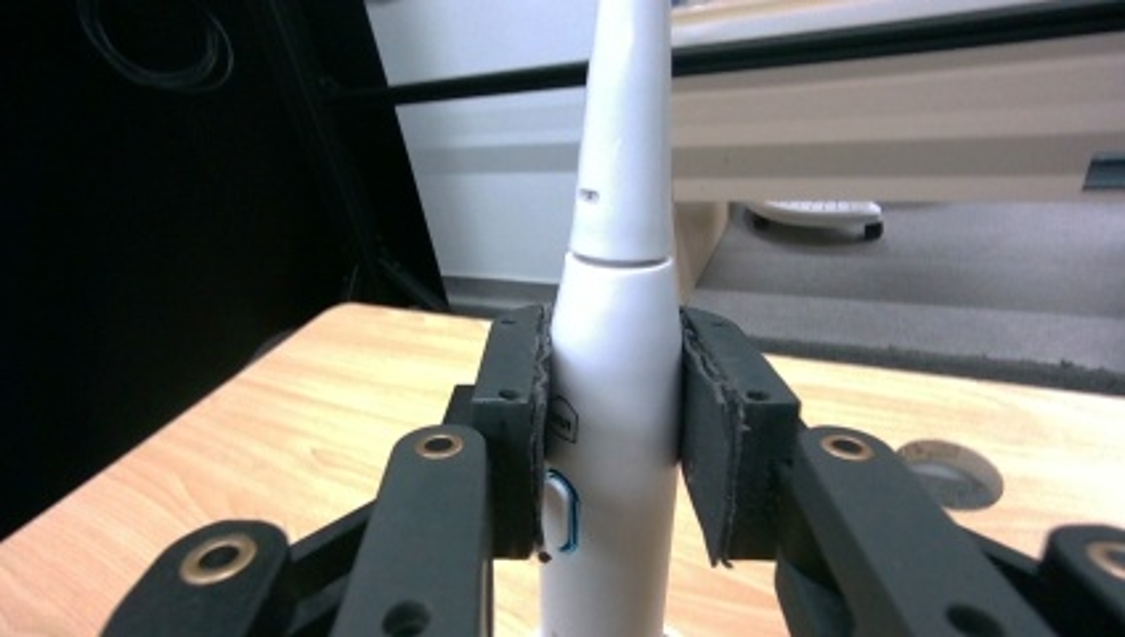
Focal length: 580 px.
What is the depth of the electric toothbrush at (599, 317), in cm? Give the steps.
Actual span ≈ 2.0 cm
Endpoints: (552, 316), (677, 321)
Span in pixels = sqrt((677 - 552)^2 + (321 - 316)^2) = 125 px
Distance from the camera = focal length * actual span / span in pixels = 580 * 2.0 / 125 = 9.3 cm
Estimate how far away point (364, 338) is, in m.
0.54
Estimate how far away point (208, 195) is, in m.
1.20
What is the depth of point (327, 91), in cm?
127.2
